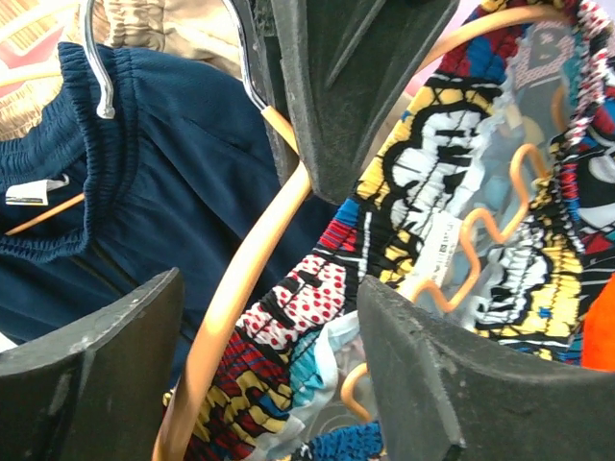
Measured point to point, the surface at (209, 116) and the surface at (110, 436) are 9 in apart.
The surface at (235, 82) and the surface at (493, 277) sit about 8 in from each other.
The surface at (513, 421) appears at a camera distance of 2 in.
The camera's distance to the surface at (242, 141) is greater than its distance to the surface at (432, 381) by 9 in.
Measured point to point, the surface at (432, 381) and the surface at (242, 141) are 10 in apart.
